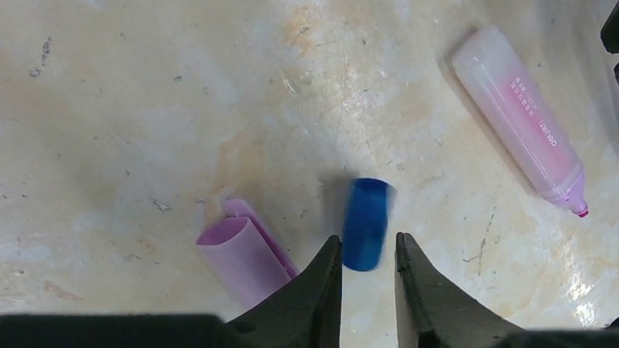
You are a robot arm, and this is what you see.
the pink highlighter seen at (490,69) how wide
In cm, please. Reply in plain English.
Maybe 2.4 centimeters.
